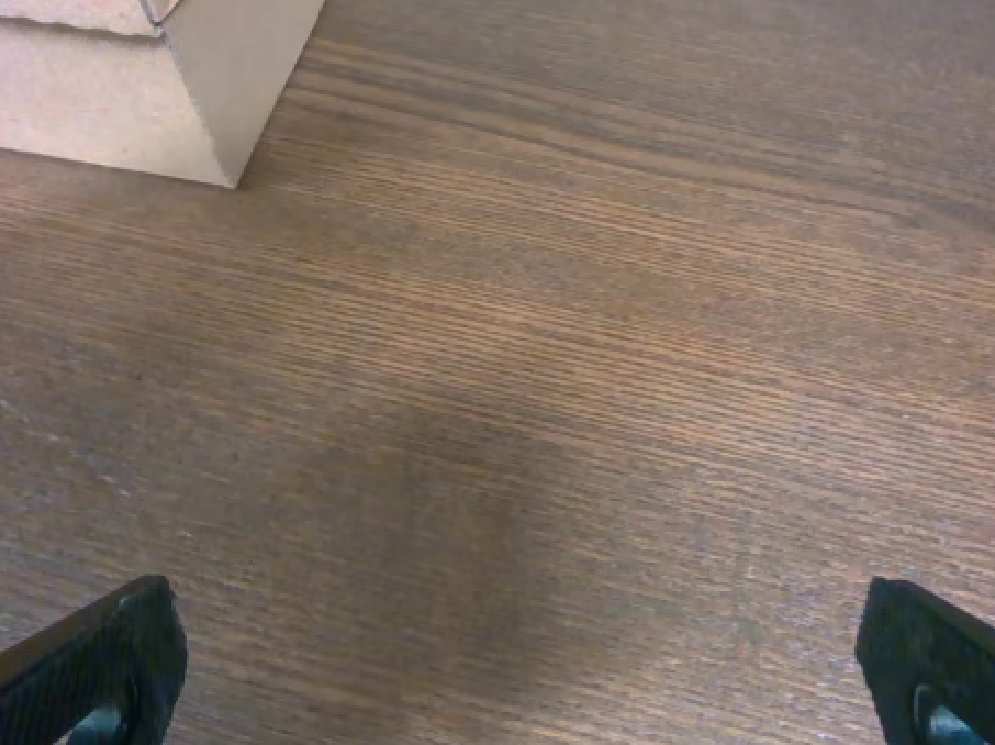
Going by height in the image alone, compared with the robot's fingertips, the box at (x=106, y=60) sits higher.
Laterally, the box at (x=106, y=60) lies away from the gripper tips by 11.3 cm left.
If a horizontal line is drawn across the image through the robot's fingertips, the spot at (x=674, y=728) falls below it.
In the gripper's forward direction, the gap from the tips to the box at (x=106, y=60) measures 13.0 cm.
